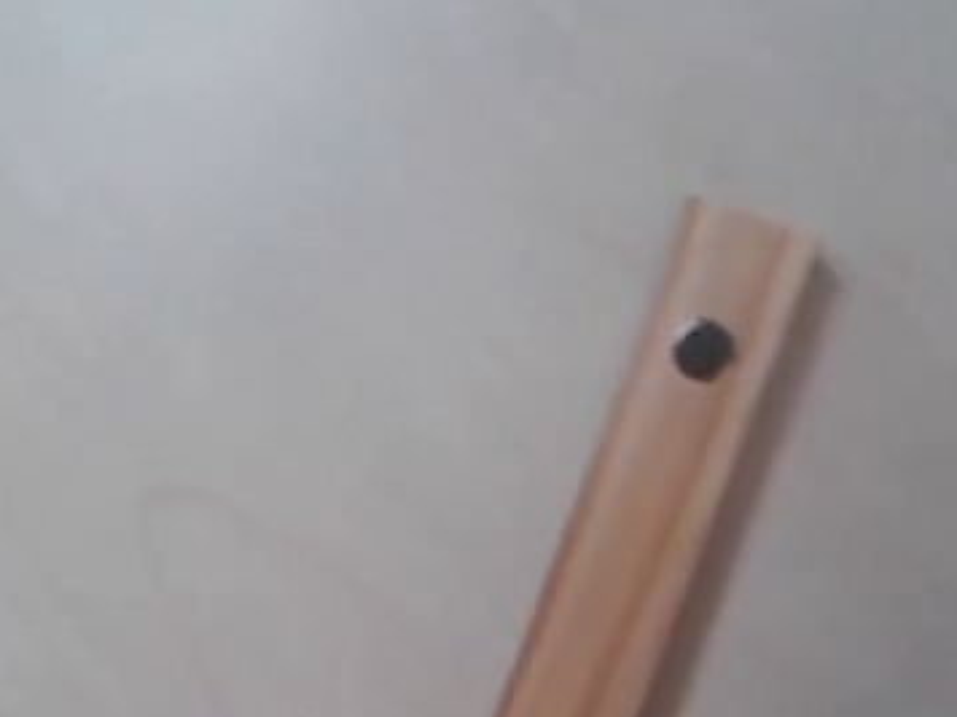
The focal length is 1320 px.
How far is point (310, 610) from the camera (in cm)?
18.6
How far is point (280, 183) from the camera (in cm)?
18.1
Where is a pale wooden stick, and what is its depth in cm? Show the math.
Pixel: (638, 527)
Edges: (579, 491), (705, 539)
Apparent span = √((705 - 579)² + (539 - 491)²) = 135 px
Real span ≈ 1.7 cm
Depth = focal length × real span / apparent span = 1320 × 1.7 / 135 = 16.6 cm
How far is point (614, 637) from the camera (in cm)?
17.2
